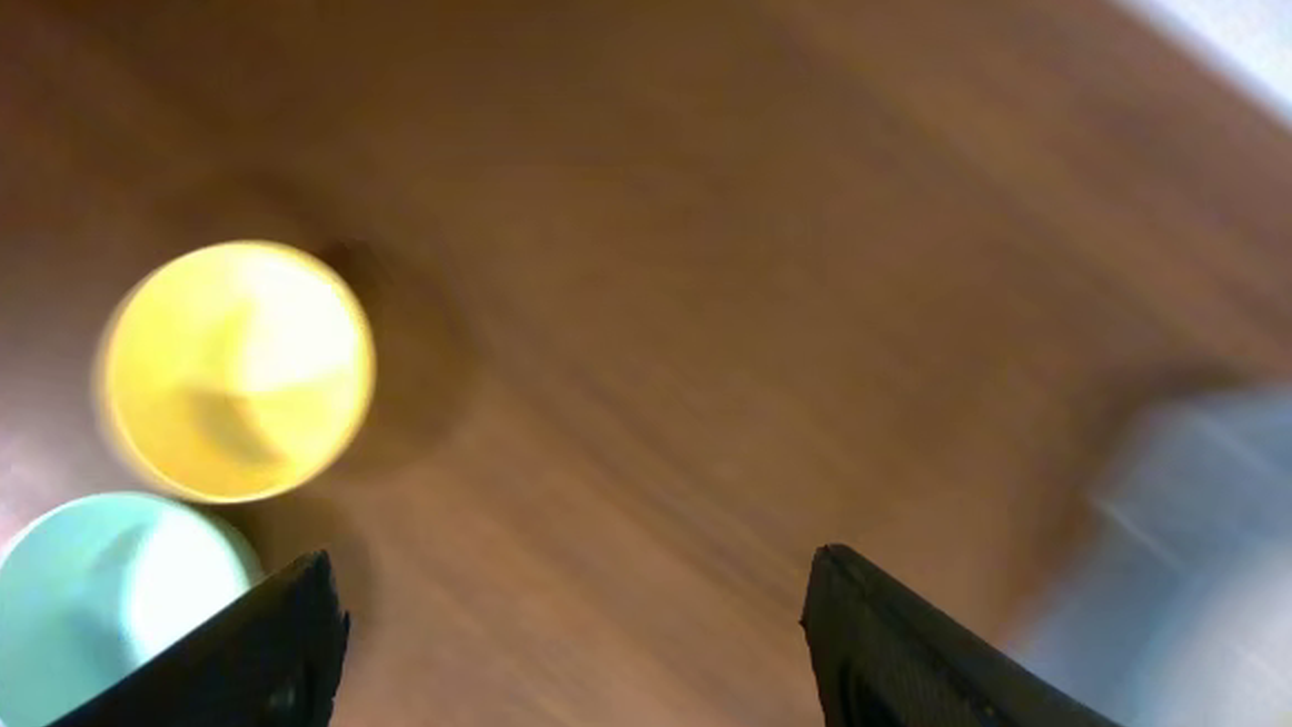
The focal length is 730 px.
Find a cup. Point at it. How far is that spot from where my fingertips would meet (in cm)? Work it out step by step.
Where the fingertips would meet: at (574, 586), depth ≈ 9.5 cm
Cup: at (236, 343), depth ≈ 37.5 cm
Ahead = object depth - fingertip depth = 37.5 - 9.5 = 28.0 cm
Right of the fingertips ≈ -17.9 cm
Down from the fingertips ≈ -2.7 cm
Straight-line distance = sqrt(ahead^2 + right^2 + down^2) = sqrt(28.0^2 + (-17.9)^2 + (-2.7)^2) = 33.3 cm
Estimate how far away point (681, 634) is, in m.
0.37
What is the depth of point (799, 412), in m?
0.39
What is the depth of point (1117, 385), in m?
0.39
